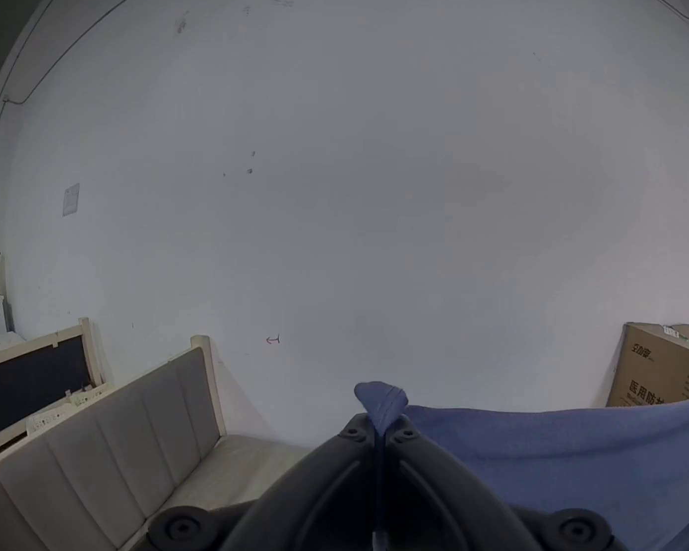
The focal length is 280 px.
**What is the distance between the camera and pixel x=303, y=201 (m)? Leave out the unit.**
0.837

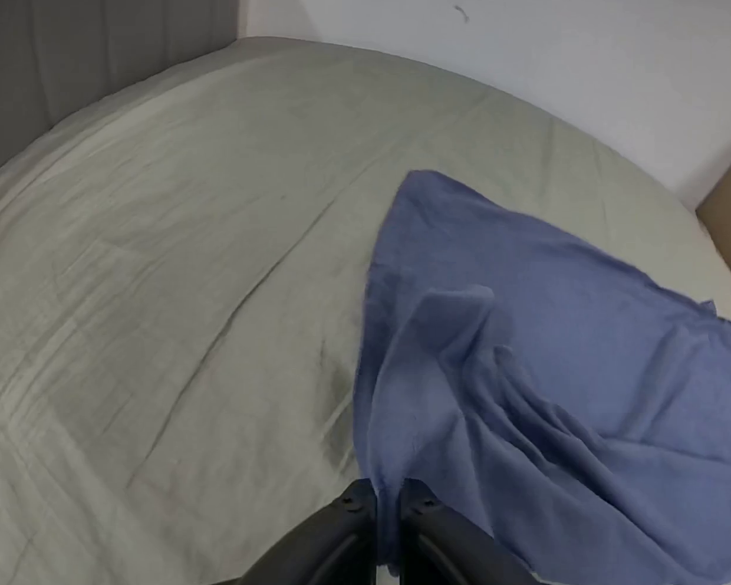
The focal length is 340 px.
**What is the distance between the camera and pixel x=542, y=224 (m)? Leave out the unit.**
0.317

